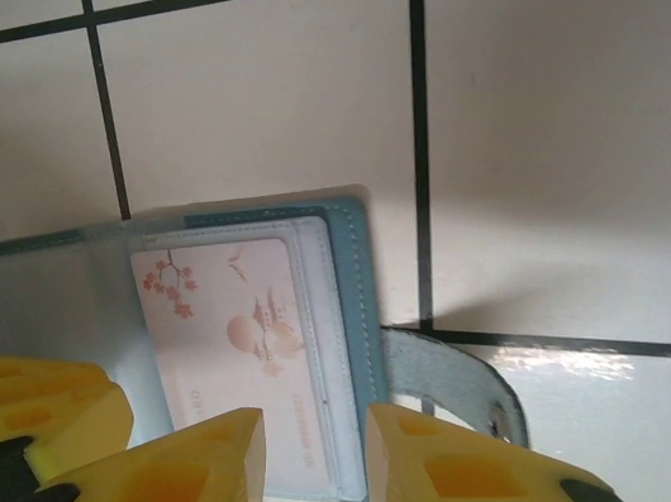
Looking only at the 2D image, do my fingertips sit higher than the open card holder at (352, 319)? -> No.
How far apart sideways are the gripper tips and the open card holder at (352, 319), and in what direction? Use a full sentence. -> The horizontal offset in the image from the tool tip to the open card holder at (352, 319) is 13 mm right.
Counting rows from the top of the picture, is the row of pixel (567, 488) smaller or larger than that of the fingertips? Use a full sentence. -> The row number is larger for pixel (567, 488).
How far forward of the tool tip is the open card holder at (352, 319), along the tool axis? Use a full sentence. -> Along the tool axis, the open card holder at (352, 319) sits beyond the tool tip by 59 mm.
